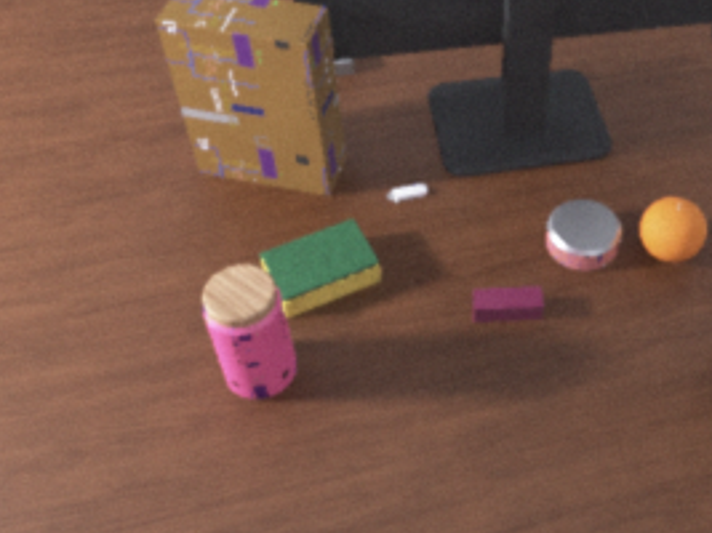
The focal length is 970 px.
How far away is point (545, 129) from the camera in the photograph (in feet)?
3.99

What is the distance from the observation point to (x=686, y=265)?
107.9 cm

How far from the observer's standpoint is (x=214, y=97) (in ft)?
3.64

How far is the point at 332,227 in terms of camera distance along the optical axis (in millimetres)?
1111

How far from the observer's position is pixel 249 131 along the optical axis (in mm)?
1139

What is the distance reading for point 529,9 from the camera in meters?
1.06

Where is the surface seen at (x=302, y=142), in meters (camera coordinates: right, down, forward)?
(-0.059, -0.142, 1.125)

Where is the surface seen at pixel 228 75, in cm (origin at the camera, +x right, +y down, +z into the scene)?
(-13.5, -20.6, 107.6)

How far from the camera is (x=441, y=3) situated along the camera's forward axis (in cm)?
107.5

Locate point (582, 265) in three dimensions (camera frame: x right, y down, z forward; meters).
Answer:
(0.255, 0.000, 1.075)

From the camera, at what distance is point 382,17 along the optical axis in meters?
1.08

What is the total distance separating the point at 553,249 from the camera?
1.09 meters
